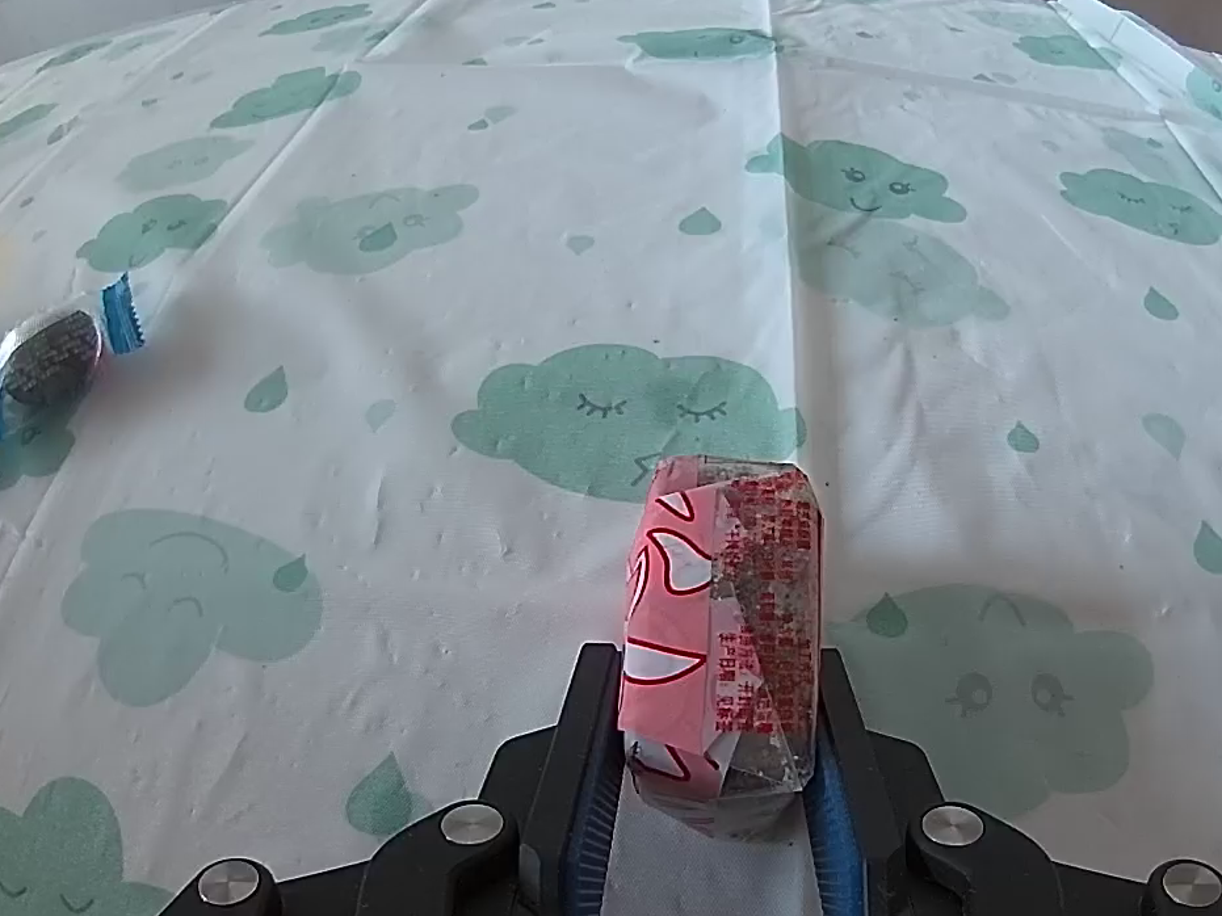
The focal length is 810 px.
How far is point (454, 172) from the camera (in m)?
0.238
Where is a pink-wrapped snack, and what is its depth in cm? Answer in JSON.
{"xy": [723, 613], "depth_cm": 10.4}
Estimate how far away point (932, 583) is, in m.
0.145
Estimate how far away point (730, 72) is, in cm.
28.7
